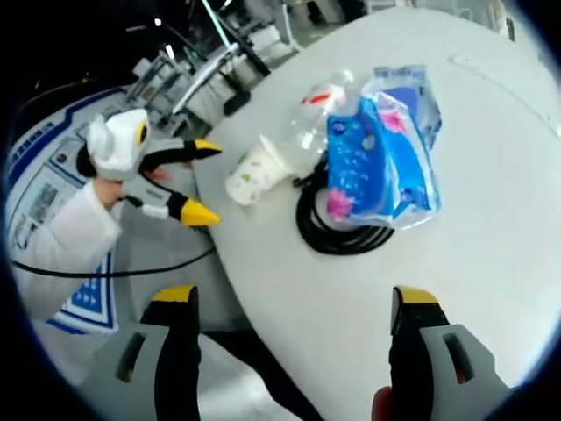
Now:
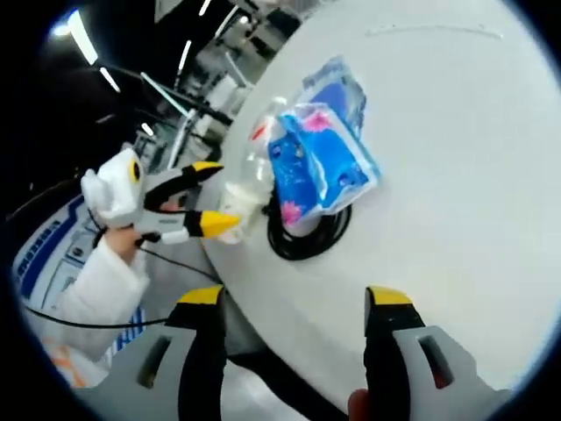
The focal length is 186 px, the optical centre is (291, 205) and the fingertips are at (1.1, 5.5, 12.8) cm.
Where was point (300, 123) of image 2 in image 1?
[378, 113]
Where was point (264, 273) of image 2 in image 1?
[275, 250]
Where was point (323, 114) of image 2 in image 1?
[400, 116]
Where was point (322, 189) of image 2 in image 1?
[395, 199]
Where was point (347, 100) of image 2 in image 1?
[419, 112]
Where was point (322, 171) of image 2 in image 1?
[396, 179]
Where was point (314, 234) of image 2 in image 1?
[353, 234]
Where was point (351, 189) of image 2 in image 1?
[414, 209]
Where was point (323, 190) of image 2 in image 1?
[396, 202]
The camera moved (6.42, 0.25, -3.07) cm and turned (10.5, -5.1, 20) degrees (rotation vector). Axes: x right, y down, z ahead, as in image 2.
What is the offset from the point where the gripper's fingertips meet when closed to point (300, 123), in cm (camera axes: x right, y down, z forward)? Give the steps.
Match in image 1: (378, 113)
Lens distortion: too large to triangulate
Depth ≈ 20.6 cm
Right of the camera ≈ 1.1 cm
Down from the camera ≈ -9.8 cm
From the fingertips = (right, down, depth) − fingertips = (1.1, -9.8, 20.6) − (1.1, 5.5, 12.8) = (0.0, -15.3, 7.8) cm
If I closed now, would that point be between the fingertips? no
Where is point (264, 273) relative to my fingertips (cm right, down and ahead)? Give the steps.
Match in image 1: (275, 250)
Lens distortion: small
Corrected for the turn = (275, 250) rotated by (-10.5, 5.1, -20) degrees = (314, 288)
Disparity in x = 314 − 264 = 50 px
Pixels from centre = 314 − 291 = 23 px
Depth = (focal length × move right − pixels from centre × move ahead) / disparity = (186 × 6.42 − 23 × (-3.07)) / 50 = (1194.12 − (-70.61)) / 50 = 1264.73 / 50 = 25.3 cm
Right of the camera ≈ -3.8 cm
Down from the camera ≈ 9.7 cm
From the fingertips = (right, down, depth) − fingertips = (-3.8, 9.7, 25.3) − (1.1, 5.5, 12.8) = (-4.9, 4.2, 12.5) cm
If I closed now, would that point be between the fingertips? no
